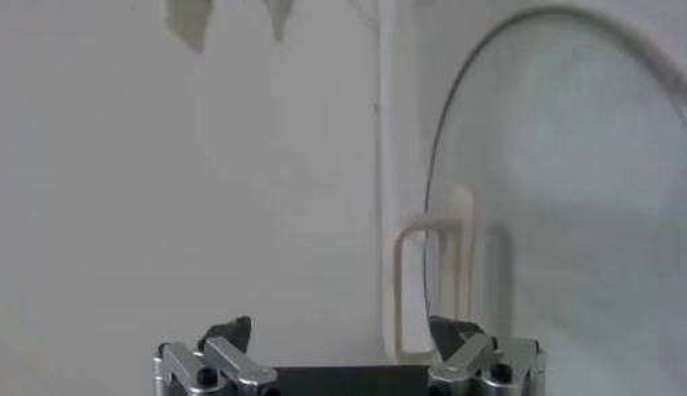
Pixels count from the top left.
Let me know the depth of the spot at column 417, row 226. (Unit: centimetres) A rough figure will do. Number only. 46
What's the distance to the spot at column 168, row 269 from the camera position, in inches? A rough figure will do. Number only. 24
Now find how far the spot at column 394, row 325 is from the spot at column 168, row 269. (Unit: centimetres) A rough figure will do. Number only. 32
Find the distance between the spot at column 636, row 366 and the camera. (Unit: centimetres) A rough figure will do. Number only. 18
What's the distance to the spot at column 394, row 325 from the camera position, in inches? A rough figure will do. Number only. 23
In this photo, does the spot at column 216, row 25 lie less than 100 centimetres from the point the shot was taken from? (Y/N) Y
